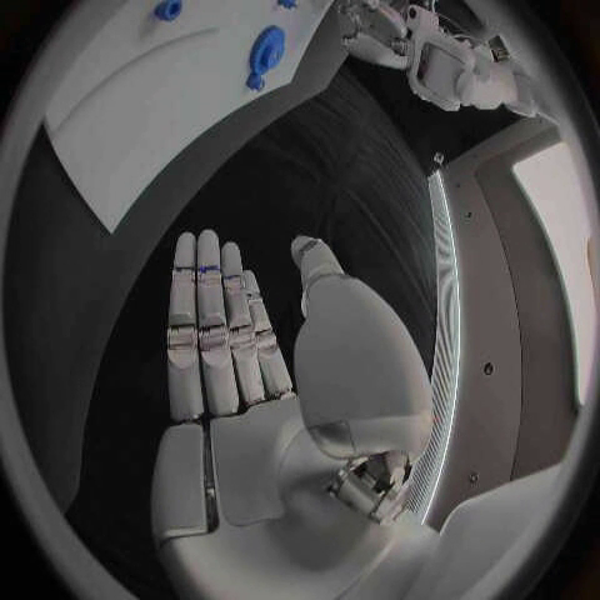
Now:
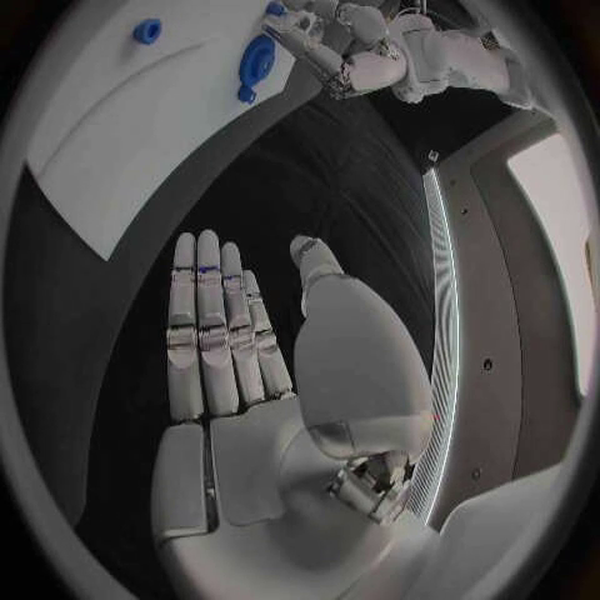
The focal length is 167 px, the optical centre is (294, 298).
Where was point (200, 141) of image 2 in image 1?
[209, 125]
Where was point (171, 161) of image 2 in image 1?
[180, 141]
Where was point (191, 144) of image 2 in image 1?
[200, 126]
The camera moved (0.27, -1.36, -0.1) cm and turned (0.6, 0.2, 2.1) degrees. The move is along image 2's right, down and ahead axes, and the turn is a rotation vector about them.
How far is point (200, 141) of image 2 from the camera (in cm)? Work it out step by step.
In image 1: (209, 125)
Lens distortion: too large to triangulate
Depth ≈ 15.8 cm
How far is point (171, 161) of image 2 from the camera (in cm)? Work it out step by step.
In image 1: (180, 141)
Lens distortion: too large to triangulate
Depth ≈ 13.3 cm
